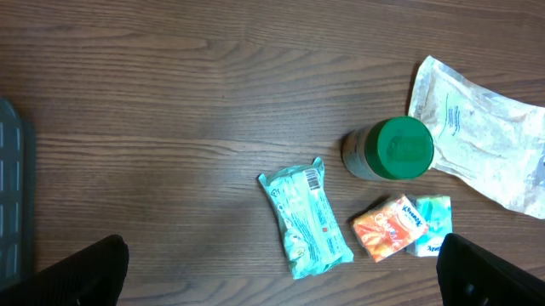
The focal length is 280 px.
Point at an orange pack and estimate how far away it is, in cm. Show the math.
Pixel: (387, 227)
Opposite edges: (361, 244), (417, 210)
Size in the image = sqrt((417 - 361)^2 + (244 - 210)^2) = 66 px
Actual size ≈ 7.6 cm
Depth = focal length * actual size / size in the image = 280 * 7.6 / 66 = 32.2 cm
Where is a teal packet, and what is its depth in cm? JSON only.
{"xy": [304, 218], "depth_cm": 31.6}
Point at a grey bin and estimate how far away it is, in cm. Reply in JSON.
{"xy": [13, 195], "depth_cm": 25.2}
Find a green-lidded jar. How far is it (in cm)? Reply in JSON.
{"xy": [392, 149], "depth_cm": 27.7}
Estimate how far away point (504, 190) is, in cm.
37.4
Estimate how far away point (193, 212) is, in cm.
31.6
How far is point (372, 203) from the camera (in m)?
0.36
